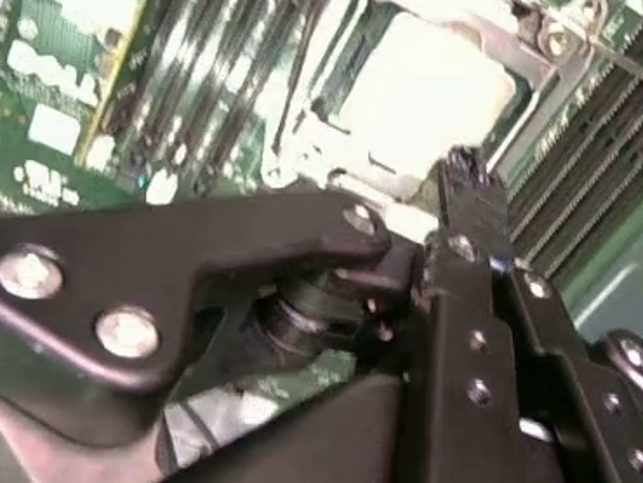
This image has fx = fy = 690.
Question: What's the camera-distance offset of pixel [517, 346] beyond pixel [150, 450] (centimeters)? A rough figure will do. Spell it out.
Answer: three centimetres

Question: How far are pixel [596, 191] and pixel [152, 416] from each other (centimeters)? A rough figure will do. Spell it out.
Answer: nineteen centimetres

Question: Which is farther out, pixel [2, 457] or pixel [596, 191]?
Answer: pixel [596, 191]

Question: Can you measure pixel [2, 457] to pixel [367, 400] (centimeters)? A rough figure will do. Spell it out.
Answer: four centimetres

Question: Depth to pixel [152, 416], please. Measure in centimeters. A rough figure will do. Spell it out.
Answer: seven centimetres

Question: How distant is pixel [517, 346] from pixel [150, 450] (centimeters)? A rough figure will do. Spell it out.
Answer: six centimetres

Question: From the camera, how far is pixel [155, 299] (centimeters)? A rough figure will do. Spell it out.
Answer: eight centimetres

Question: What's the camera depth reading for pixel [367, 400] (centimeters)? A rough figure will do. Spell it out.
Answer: eight centimetres

